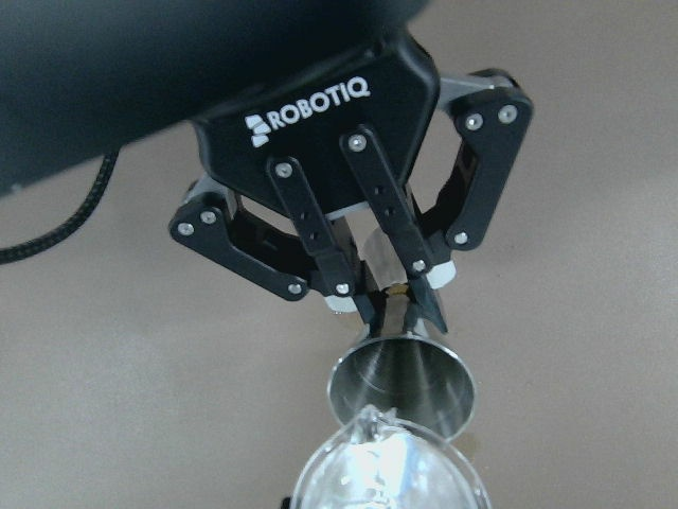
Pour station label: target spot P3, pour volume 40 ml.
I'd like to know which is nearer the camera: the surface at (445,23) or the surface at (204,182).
The surface at (204,182)
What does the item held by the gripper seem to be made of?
shiny metal
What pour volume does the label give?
The label gives a pour volume of 40 ml.
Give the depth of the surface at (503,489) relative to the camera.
13.7 inches
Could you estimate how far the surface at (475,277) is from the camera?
13.0 inches
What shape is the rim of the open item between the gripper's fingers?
round
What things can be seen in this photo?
gripper, metal jigger, clear cup, cable, plain surface
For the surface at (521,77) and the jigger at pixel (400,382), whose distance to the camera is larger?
The surface at (521,77)
